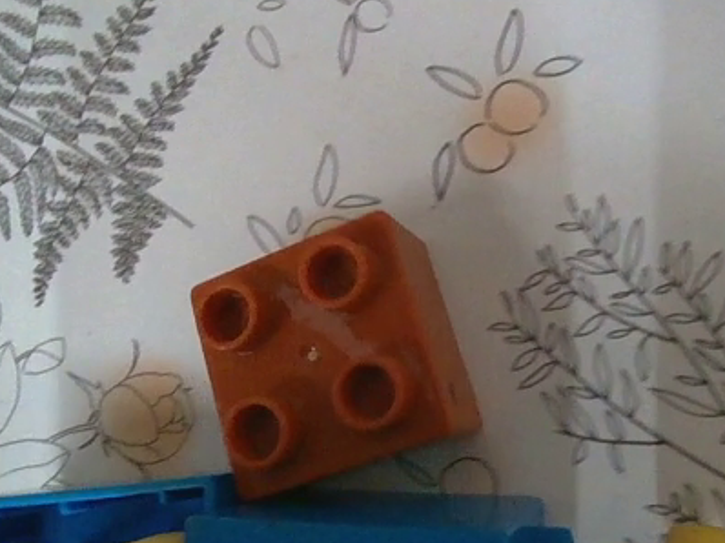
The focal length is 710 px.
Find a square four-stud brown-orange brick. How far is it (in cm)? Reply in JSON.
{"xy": [334, 348], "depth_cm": 9.4}
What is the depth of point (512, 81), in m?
0.11
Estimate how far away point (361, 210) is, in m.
0.12
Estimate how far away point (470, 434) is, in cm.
10.7
